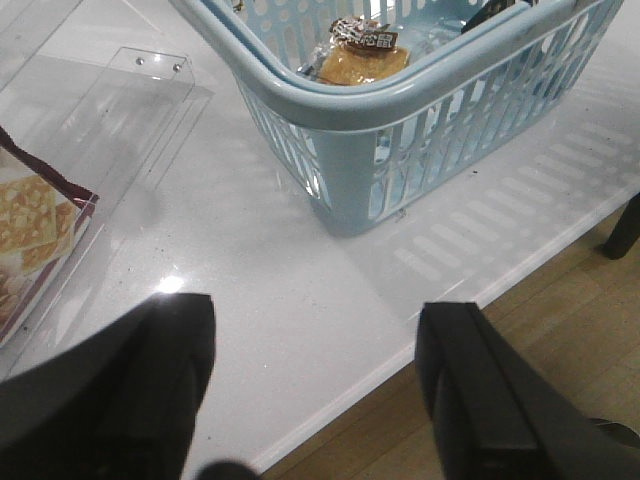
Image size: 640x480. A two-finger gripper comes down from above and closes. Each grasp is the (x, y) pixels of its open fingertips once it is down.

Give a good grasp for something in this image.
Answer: [[167, 76], [202, 66]]

